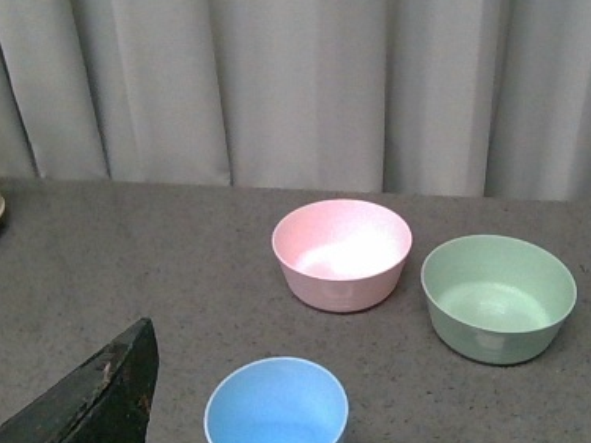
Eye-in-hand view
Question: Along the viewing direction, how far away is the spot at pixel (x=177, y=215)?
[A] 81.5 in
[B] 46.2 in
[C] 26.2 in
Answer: [C] 26.2 in

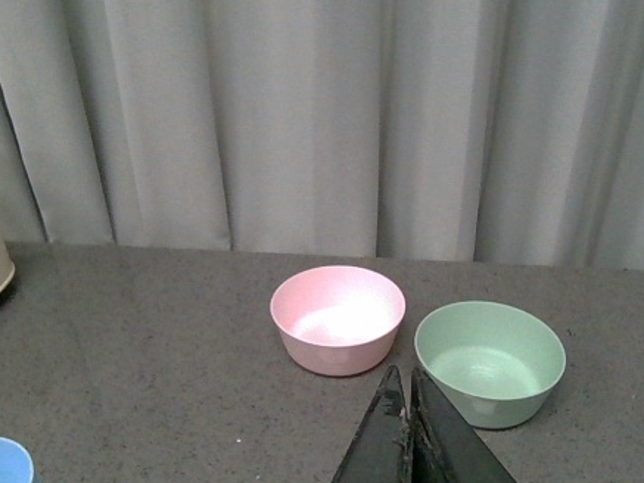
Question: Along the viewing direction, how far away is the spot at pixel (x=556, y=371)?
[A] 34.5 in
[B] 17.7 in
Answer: [B] 17.7 in

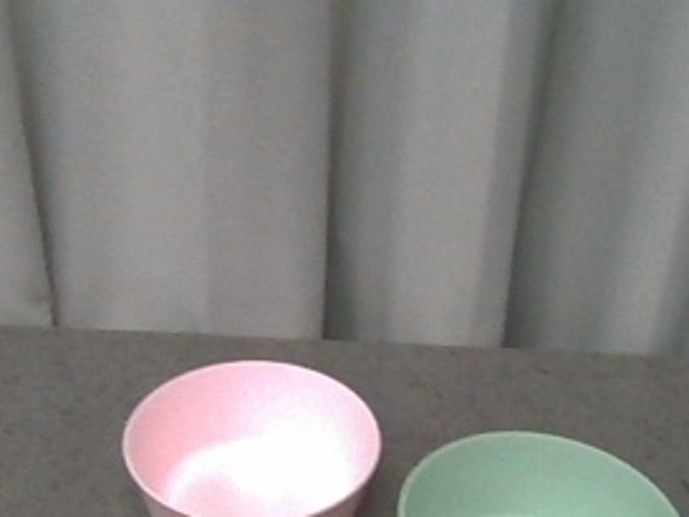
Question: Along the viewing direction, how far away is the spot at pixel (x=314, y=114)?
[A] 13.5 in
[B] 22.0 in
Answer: [B] 22.0 in

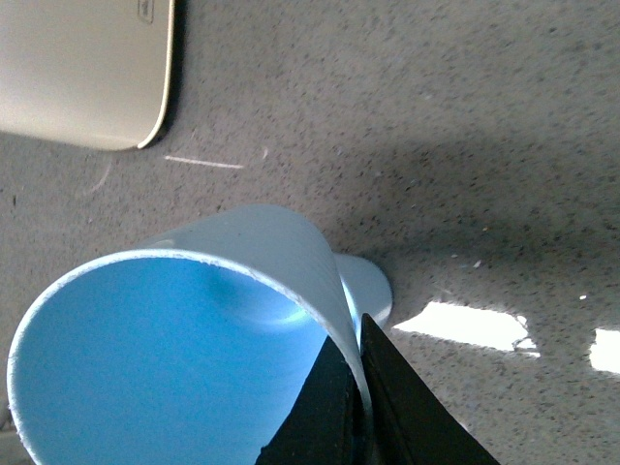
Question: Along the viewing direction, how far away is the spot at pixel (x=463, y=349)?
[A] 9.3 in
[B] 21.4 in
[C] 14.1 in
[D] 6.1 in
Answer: [A] 9.3 in

